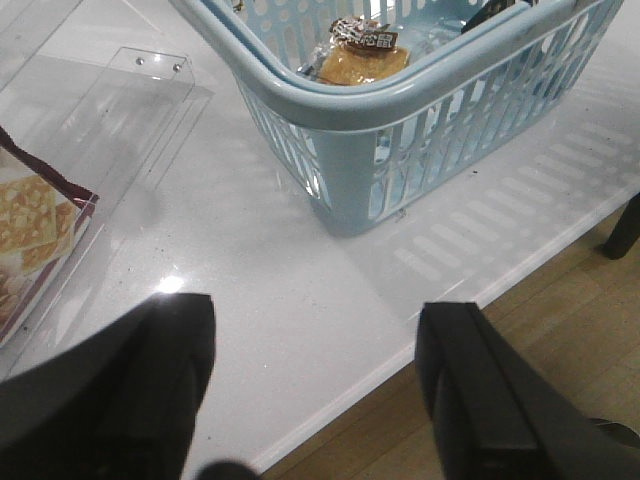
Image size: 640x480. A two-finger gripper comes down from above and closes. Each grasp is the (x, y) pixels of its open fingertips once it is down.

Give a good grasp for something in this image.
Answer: [[167, 76], [202, 66]]

